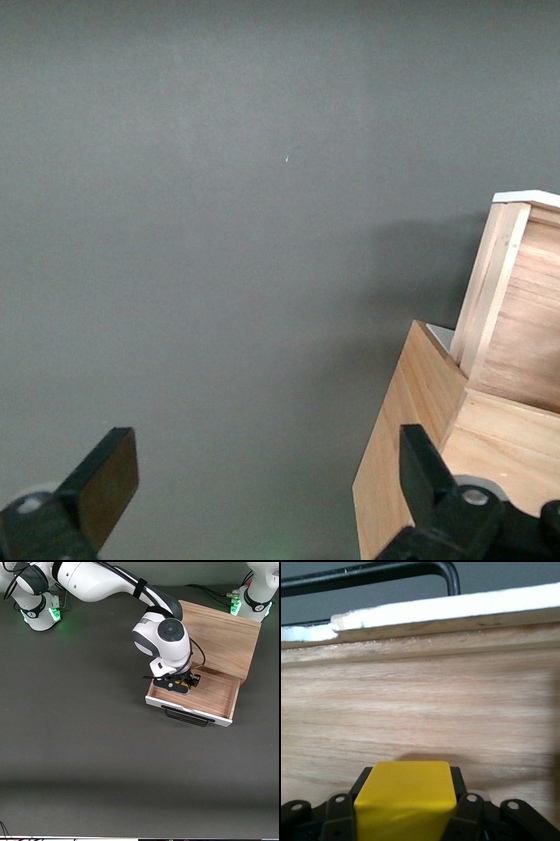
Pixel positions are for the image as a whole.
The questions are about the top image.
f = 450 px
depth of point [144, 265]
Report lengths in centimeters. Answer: 58.2 centimeters
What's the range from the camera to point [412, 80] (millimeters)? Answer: 511 millimeters
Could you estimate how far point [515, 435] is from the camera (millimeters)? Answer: 364 millimeters
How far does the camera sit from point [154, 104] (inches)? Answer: 21.3 inches
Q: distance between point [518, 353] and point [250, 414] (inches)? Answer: 13.6 inches
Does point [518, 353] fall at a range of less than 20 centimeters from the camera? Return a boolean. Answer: False
